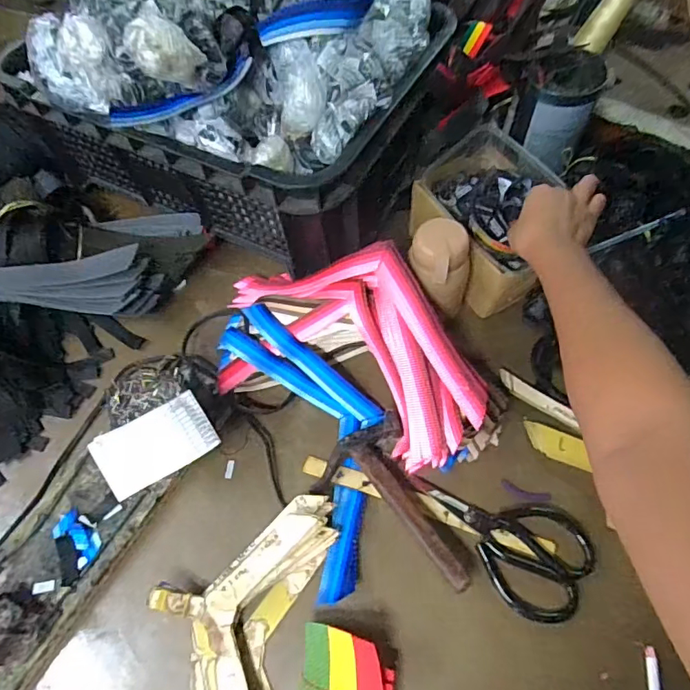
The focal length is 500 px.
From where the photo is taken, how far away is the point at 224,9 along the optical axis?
1.805 feet

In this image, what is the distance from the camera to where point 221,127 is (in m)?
0.530

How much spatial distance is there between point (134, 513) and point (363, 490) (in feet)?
0.788

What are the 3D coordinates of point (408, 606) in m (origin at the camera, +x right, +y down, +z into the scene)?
(0.062, 0.255, 0.487)

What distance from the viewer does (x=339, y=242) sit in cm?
59.8

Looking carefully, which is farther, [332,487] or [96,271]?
[96,271]

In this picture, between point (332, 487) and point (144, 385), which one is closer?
point (144, 385)

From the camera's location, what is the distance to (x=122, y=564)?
0.504 metres

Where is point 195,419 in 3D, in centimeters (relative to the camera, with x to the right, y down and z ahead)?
(-14.4, 7.1, 48.0)

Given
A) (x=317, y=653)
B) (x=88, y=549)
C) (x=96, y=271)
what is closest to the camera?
(x=317, y=653)

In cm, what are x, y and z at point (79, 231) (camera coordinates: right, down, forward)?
(-33.9, -14.5, 63.7)

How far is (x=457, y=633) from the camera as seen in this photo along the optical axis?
47.4cm

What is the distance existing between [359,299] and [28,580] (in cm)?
43.8

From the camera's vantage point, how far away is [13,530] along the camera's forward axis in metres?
0.519

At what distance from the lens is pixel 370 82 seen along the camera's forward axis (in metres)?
0.520

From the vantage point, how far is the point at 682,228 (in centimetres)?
56.5

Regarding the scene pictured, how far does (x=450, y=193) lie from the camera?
0.604 m

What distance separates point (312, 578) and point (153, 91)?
1.811 ft

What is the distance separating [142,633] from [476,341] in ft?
1.607

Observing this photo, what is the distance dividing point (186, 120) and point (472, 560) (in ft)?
1.802

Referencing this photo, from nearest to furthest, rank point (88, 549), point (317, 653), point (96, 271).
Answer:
point (317, 653), point (88, 549), point (96, 271)

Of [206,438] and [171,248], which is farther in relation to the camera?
[171,248]

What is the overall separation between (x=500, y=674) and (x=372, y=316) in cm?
36.1
